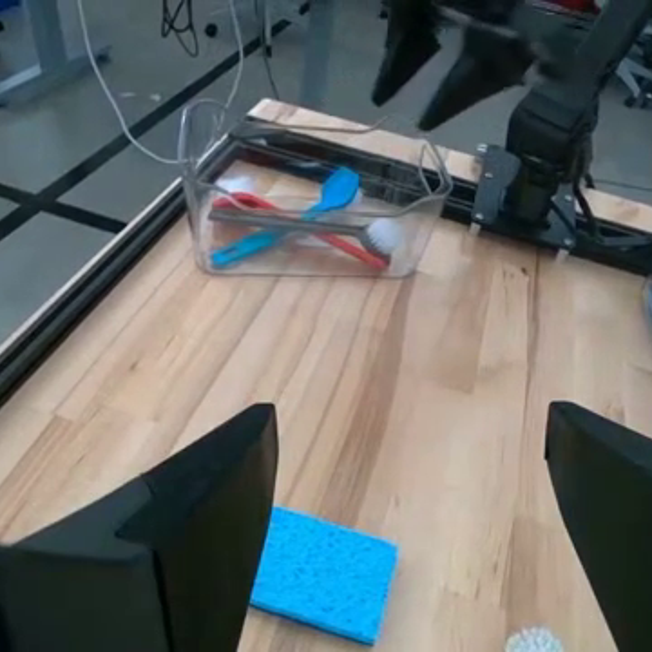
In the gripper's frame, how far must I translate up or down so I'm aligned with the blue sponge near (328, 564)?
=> Down 21.1cm.
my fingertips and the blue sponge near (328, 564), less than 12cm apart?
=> No.
